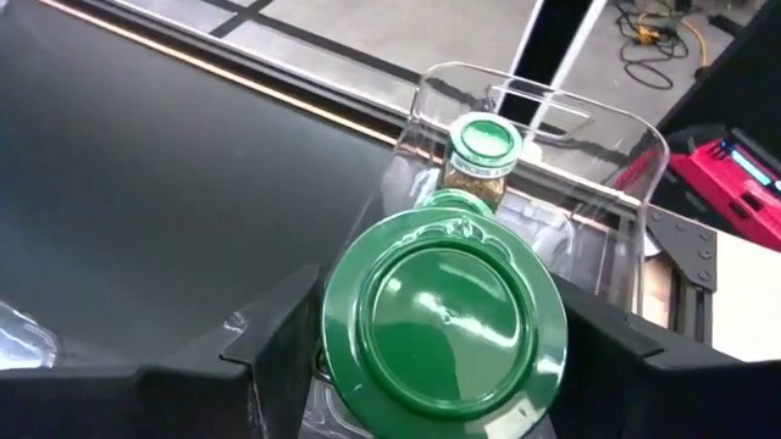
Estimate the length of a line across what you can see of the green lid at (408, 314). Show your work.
Real span ≈ 4.7 cm
Endpoints: (322, 314), (564, 314)
Apparent span = 564 - 322 = 242 px
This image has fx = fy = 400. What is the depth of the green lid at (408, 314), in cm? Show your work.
Depth = focal length * real span / apparent span = 400 * 4.7 / 242 = 7.8 cm
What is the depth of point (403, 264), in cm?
7.8
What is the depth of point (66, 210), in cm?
32.0
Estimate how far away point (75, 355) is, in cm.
26.1
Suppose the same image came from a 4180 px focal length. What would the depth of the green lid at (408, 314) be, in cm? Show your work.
Depth = focal length * real span / apparent span = 4180 * 4.7 / 242 = 81.2 cm
